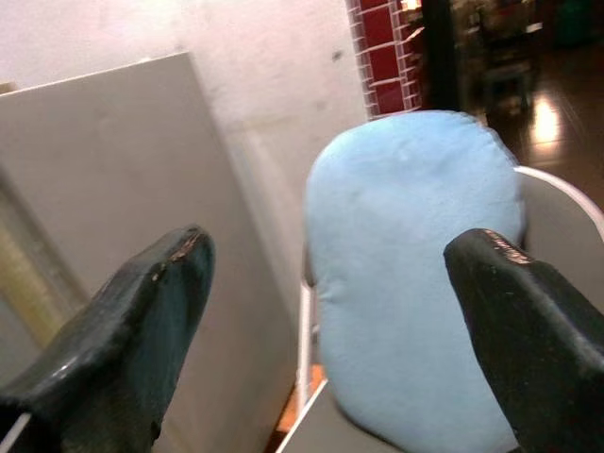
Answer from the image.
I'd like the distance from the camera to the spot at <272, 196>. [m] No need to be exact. ~0.82 metres
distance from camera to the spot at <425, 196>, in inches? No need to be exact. ~18 inches
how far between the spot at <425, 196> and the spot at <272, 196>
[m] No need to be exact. ~0.42 metres
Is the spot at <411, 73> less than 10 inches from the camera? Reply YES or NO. NO
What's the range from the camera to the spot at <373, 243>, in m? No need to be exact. ~0.50 metres
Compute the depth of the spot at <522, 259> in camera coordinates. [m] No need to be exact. ~0.08 metres
